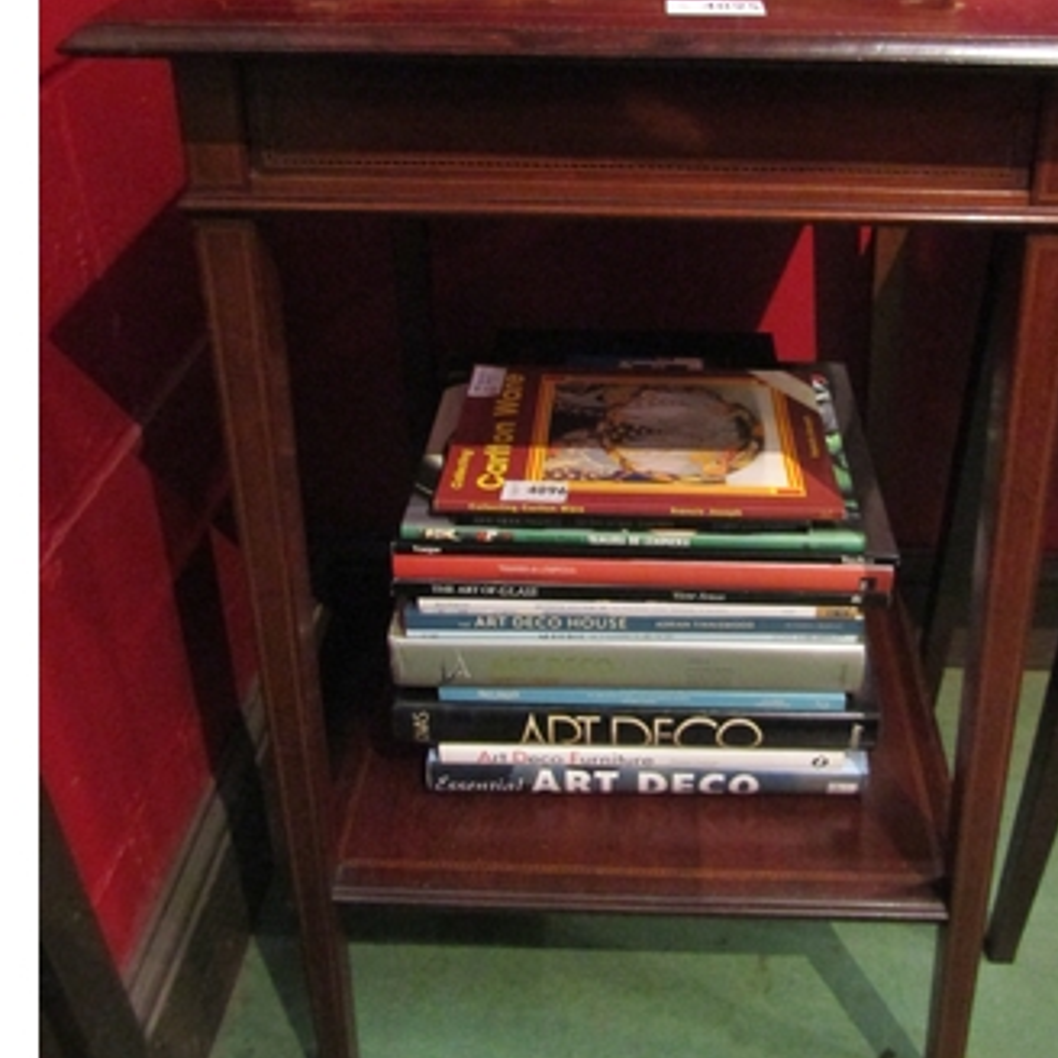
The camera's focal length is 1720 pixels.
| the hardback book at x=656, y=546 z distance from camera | 1111 millimetres |
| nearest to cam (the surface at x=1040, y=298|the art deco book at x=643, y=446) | the surface at x=1040, y=298 |
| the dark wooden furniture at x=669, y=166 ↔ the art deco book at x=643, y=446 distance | 298 millimetres |
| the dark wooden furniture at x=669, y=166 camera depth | 903 millimetres |
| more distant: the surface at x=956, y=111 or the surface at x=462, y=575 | the surface at x=462, y=575 |
